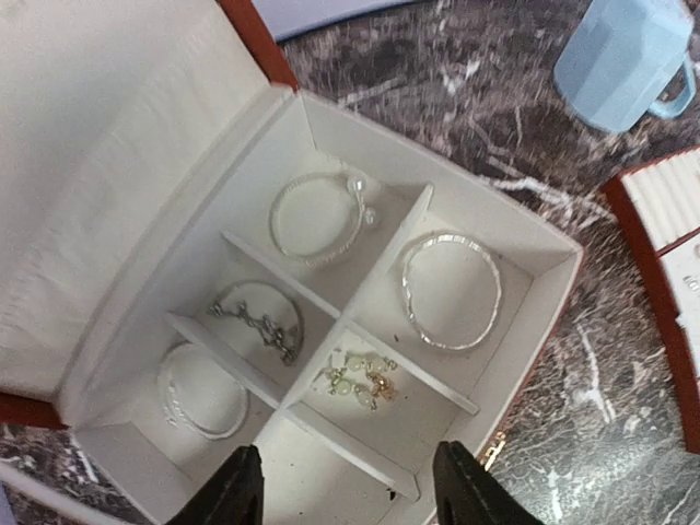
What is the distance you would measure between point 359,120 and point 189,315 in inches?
5.75

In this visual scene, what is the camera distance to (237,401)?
0.203 metres

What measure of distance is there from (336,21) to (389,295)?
0.245m

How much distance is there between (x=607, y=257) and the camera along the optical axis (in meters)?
0.210

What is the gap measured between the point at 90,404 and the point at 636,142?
419mm

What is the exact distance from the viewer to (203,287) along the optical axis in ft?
0.685

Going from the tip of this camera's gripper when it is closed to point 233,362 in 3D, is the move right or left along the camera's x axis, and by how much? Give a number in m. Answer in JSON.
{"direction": "left", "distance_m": 0.058}

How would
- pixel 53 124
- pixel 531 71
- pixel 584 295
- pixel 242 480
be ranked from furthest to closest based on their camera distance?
pixel 531 71, pixel 584 295, pixel 53 124, pixel 242 480

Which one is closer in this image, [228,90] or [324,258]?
[228,90]

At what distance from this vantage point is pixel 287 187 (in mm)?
230

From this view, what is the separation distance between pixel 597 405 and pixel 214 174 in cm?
26.3

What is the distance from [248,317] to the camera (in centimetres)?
21.4

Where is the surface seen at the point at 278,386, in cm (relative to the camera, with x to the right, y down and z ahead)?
(-3.5, 6.9, 20.1)

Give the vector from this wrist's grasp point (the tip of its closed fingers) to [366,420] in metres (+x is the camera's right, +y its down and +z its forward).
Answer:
(0.012, 0.032, 0.103)

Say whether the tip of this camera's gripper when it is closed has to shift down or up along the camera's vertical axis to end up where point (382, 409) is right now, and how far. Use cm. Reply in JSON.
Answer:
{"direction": "down", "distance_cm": 2.6}

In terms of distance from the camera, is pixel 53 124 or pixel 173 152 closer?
pixel 53 124

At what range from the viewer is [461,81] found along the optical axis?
0.252 meters

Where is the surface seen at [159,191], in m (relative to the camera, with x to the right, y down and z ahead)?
(-0.090, -0.036, 0.169)

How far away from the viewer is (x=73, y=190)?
13.1cm

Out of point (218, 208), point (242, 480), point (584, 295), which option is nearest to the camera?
point (242, 480)

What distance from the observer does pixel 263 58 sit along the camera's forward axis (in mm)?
174

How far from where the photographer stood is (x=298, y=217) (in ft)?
0.744

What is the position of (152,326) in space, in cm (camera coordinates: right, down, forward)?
(-10.2, 3.4, 18.4)

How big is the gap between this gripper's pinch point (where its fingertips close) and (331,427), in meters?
0.102

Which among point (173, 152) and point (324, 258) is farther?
point (324, 258)

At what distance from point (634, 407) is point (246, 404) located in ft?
0.822

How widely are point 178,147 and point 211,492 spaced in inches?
6.11
